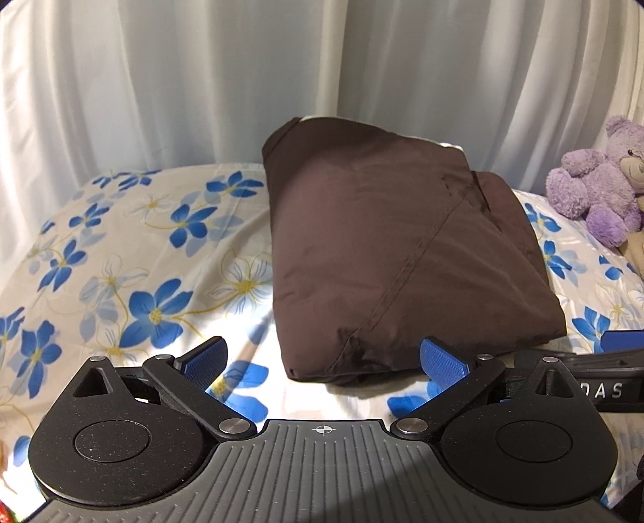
Q: From this vantage point, how far off is the point at x=87, y=368?
A: About 74 mm.
Q: From this vantage point, how far off is the point at x=215, y=312?
A: About 302 mm.
Q: From this vantage point, how far off is the point at x=494, y=189?
A: About 359 mm.
Q: From this vantage point, how far off is the point at x=479, y=44?
A: About 415 mm.
Q: From this vantage point, how far off is the point at x=359, y=133?
A: About 368 mm.
Q: From this vantage point, how far off is the point at x=84, y=228?
A: About 403 mm.
Q: Could you estimate how far the point at x=506, y=44 is from the camera?
A: About 397 mm.
